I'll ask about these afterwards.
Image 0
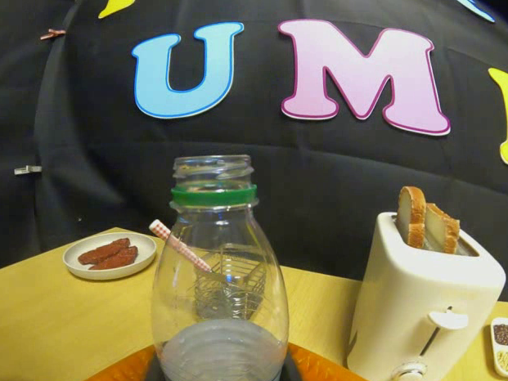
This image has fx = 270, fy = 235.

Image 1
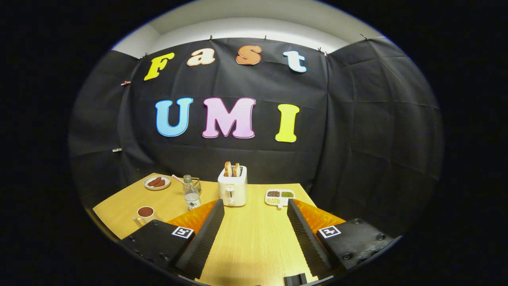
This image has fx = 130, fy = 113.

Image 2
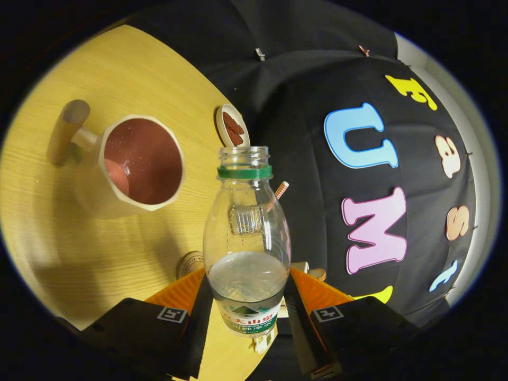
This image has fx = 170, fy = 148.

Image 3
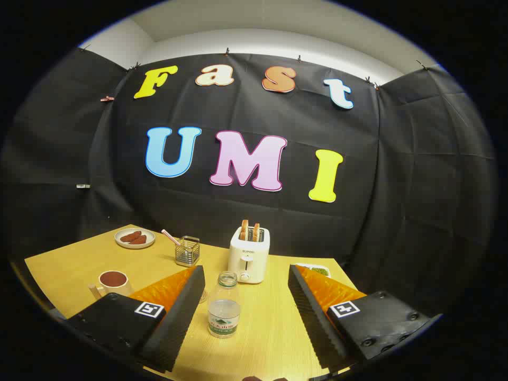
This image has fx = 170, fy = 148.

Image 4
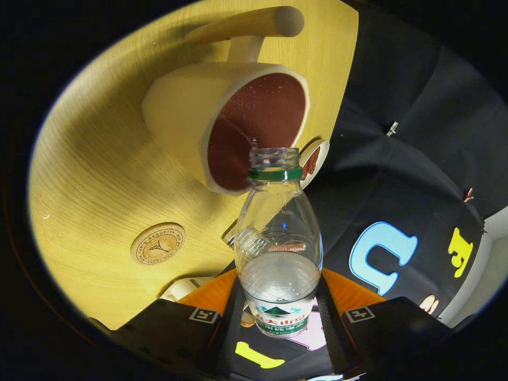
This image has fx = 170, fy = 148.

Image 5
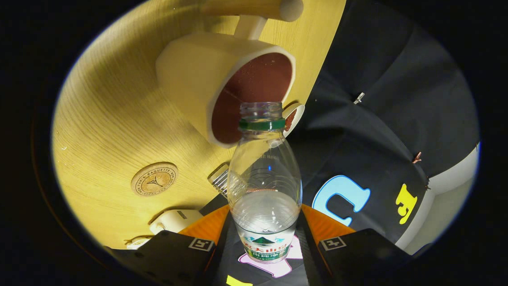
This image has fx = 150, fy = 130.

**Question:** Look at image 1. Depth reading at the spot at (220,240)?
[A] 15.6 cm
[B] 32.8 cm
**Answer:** B

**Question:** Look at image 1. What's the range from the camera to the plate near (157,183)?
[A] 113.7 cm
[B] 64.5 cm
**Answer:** B

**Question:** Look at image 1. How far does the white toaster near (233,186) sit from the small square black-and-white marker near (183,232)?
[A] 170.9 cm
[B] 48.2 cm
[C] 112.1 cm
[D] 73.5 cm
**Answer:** B

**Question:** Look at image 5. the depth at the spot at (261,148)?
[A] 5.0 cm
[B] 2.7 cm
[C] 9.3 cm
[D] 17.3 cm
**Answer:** C

